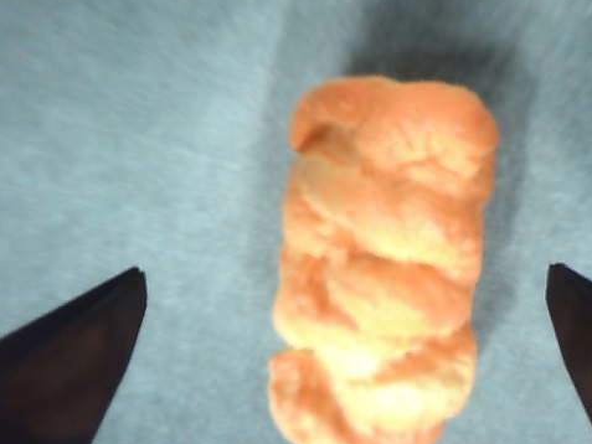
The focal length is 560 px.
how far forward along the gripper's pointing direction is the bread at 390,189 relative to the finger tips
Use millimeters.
21

